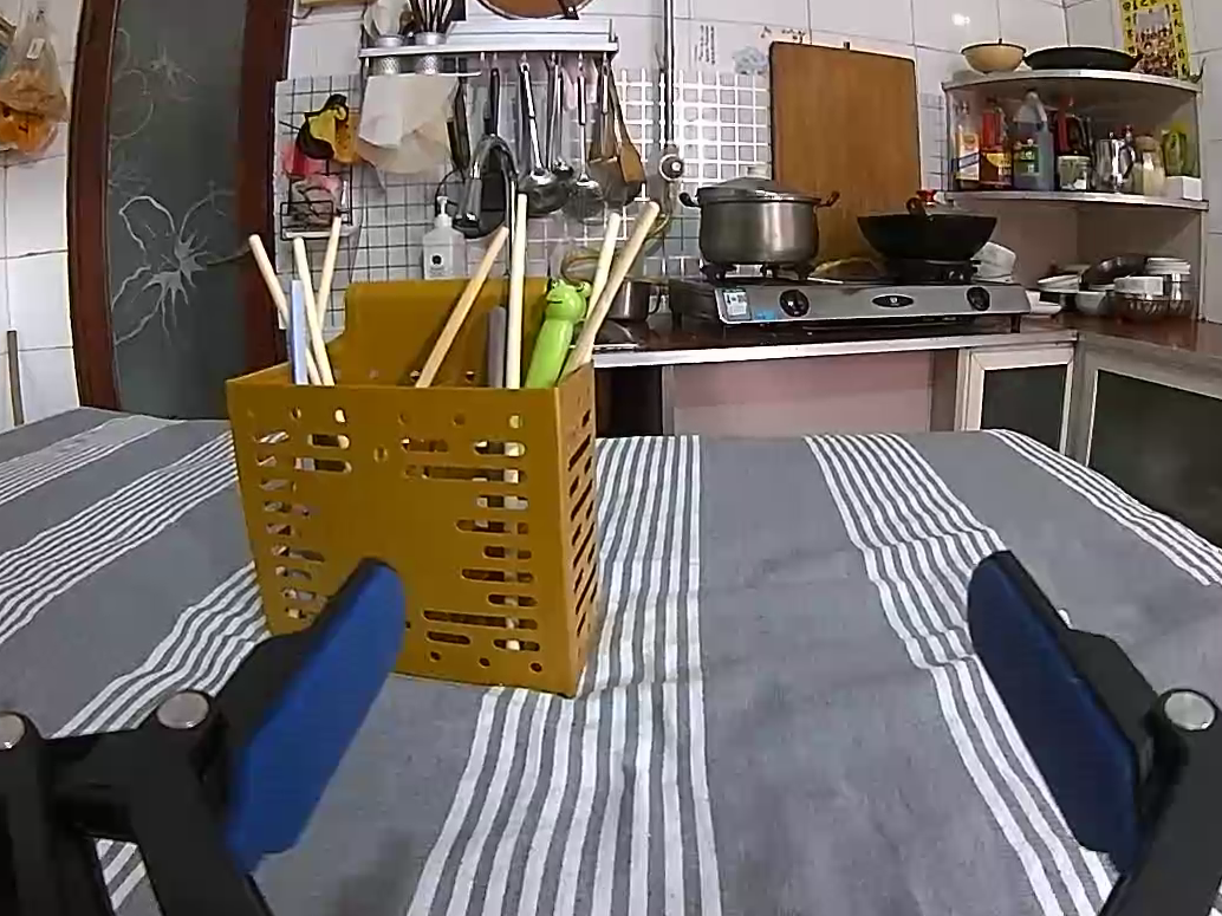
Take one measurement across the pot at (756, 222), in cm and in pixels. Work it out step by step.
True size ≈ 16.5 cm
Opposite edges: (756, 263), (759, 178)
Apparent size = √((759 − 756)² + (263 − 178)²) = 85 px
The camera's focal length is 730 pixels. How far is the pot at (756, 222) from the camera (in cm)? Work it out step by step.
Distance = focal length × true size ÷ apparent size = 730 × 16.5 ÷ 85 = 141.7 cm
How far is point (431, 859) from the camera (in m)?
0.17
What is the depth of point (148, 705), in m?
0.22
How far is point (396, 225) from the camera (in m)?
1.57
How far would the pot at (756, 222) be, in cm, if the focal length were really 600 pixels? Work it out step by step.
Distance = focal length × true size ÷ apparent size = 600 × 16.5 ÷ 85 = 116.5 cm
